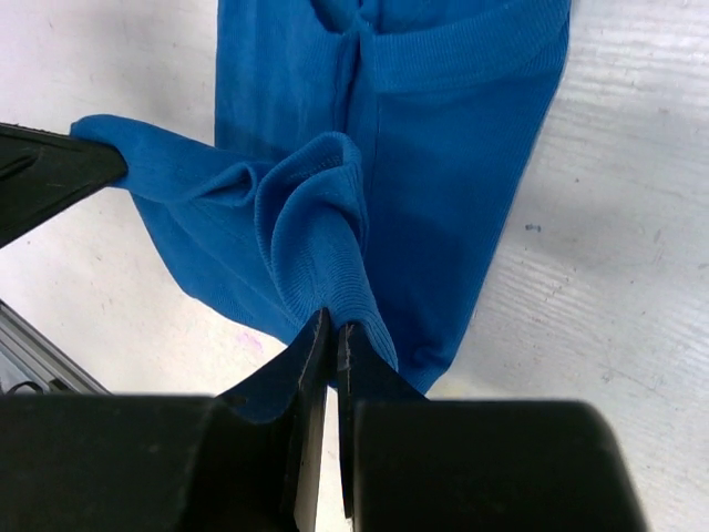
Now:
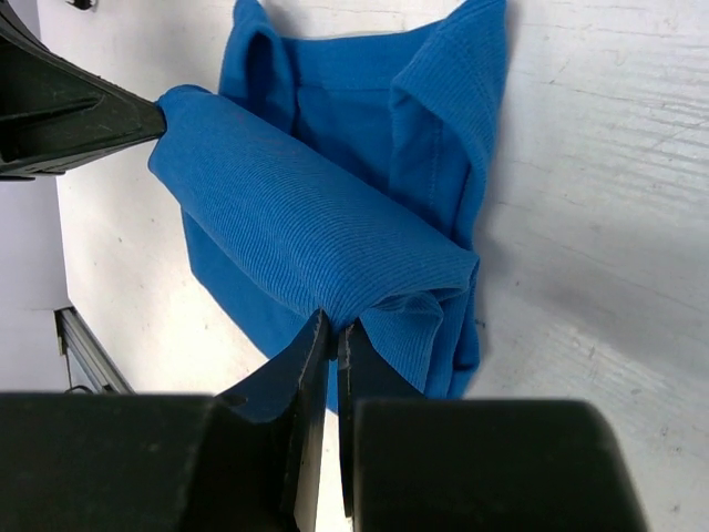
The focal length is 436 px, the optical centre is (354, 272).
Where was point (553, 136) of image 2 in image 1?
[621, 21]
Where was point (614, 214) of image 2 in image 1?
[686, 94]
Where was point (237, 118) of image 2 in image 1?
moved
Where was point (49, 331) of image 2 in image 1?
out of view
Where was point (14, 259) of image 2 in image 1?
out of view
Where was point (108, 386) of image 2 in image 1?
[56, 381]
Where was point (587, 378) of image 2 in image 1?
[653, 262]
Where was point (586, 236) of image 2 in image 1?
[655, 121]
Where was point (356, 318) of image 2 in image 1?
on the gripper
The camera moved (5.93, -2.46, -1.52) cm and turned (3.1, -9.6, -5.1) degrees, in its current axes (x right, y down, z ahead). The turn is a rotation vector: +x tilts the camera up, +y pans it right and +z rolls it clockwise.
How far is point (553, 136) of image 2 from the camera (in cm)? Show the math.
In image 1: (621, 21)
Lens distortion: small
Without the rotation = (621, 21) rotated by (-3.1, 9.6, 5.1) degrees = (747, 51)
Parallax in x = 747 - 553 = 194 px
Pixels from centre = 747 - 354 = 393 px
Depth = (focal length · move right - pixels from centre · move ahead) / parallax = (436 · 5.93 - 393 · (-1.52)) / 194 = (2585.48 - (-597.36)) / 194 = 3182.84 / 194 = 16.4 cm
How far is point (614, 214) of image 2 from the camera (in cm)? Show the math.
In image 1: (686, 94)
Lens distortion: small
Without the rotation = (686, 94) rotated by (-3.1, 9.6, 5.1) degrees = (827, 132)
Parallax in x = 827 - 614 = 213 px
Pixels from centre = 827 - 354 = 473 px
Depth = (focal length · move right - pixels from centre · move ahead) / parallax = (436 · 5.93 - 473 · (-1.52)) / 213 = (2585.48 - (-718.96)) / 213 = 3304.44 / 213 = 15.5 cm
